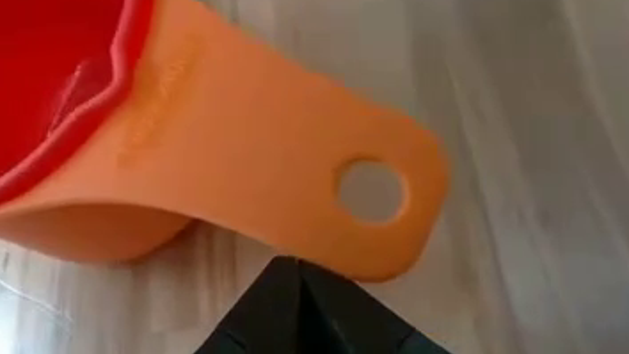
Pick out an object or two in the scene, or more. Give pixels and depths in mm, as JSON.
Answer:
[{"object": "orange handle", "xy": [375, 194], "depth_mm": 141}, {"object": "orange cup", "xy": [208, 164], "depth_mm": 105}]

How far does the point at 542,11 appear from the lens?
5.70 inches

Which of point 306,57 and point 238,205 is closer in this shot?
point 238,205

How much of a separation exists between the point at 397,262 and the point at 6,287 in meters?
0.130

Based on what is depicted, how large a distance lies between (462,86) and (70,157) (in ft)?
0.304

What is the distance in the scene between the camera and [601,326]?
114 mm

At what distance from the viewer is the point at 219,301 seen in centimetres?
14.4

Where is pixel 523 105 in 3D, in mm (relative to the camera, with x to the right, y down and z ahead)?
(47, -16, 137)

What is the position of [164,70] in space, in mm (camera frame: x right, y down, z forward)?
(-29, -21, 110)

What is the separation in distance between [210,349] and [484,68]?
104mm

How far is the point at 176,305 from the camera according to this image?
0.148 meters

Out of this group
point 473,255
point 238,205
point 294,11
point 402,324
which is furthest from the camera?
point 294,11

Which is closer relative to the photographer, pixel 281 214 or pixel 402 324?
pixel 402 324

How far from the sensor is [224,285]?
0.478 feet

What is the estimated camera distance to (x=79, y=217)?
0.124m

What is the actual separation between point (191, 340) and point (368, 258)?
59 mm

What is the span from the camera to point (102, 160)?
104 millimetres

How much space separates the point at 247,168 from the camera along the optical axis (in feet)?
0.347
